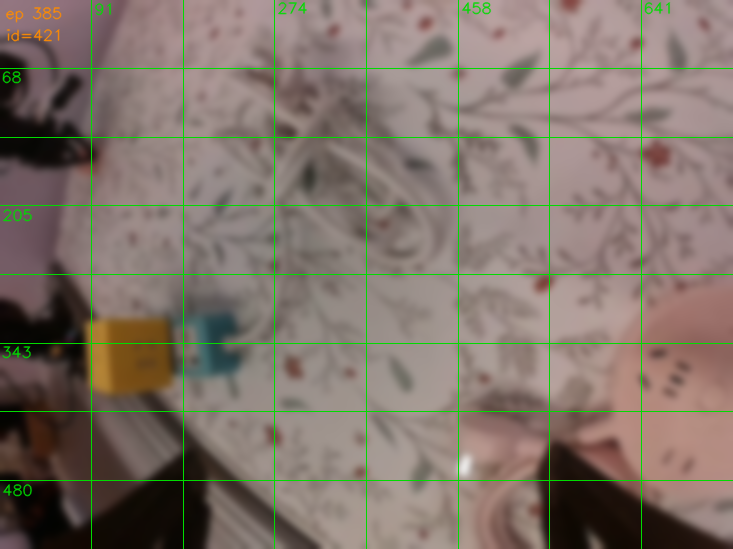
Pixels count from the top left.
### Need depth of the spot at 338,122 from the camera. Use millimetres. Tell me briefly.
Looks like 234 mm.

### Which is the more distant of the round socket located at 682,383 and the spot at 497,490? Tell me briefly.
My answer is the spot at 497,490.

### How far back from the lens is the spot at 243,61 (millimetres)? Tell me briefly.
Estimated at 312 mm.

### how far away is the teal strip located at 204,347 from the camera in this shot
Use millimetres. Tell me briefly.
It's about 275 mm away.

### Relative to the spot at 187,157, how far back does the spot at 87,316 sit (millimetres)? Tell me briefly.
Something like 133 mm.

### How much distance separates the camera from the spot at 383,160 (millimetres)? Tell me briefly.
The camera is 223 mm from the spot at 383,160.

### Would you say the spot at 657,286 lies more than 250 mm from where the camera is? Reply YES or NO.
NO

